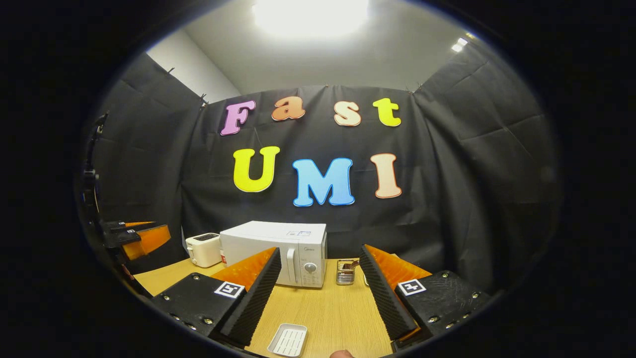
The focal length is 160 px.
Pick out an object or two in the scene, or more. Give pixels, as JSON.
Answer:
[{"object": "white ridged tray", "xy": [288, 340]}]

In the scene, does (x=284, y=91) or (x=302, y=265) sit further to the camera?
(x=284, y=91)

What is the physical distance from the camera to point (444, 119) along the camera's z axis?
73.2cm

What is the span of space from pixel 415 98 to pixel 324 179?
1.117 m

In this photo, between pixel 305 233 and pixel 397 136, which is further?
pixel 397 136

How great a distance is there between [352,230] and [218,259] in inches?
29.45

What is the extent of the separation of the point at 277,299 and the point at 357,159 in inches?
35.27

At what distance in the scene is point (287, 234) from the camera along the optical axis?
57.5 centimetres

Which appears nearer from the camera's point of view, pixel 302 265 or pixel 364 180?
pixel 302 265

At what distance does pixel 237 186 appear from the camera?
91.6 centimetres

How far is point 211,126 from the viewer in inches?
39.16

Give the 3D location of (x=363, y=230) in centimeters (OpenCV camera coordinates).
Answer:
(25.1, 31.2, 84.9)

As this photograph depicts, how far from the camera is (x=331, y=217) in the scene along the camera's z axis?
2.877 feet

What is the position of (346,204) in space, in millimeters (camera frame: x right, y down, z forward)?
(150, 140, 886)

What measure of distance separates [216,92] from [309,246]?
2363mm

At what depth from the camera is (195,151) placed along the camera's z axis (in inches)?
37.71

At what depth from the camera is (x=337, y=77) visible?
1.900m

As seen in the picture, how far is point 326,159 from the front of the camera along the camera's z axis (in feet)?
3.076
